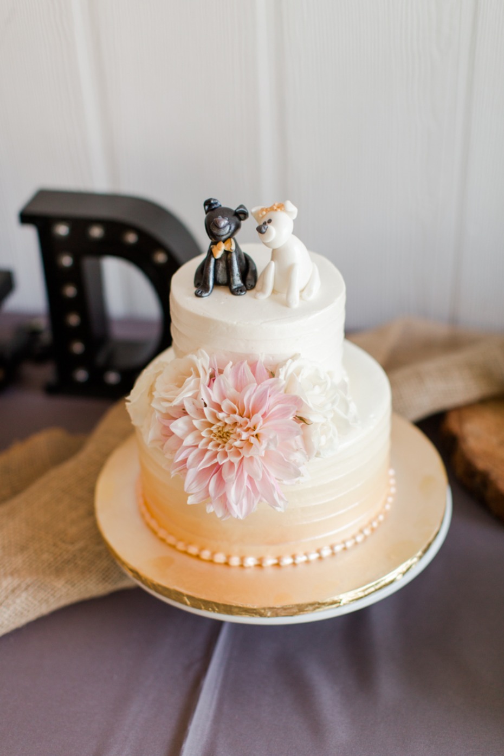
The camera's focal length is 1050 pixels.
Which one is physically bigger: the white cake stand, or the white bear figurine at [285, 256]?
the white cake stand
Check whether the width of the two-tier wedding cake at [260, 408] is under 10 centimeters.
no
Is the two-tier wedding cake at [260, 408] or the black bear figurine at [224, 252] the larger object?
the two-tier wedding cake
Measured side to side, is the white bear figurine at [285, 256] larger than 2.9 centimeters?
yes
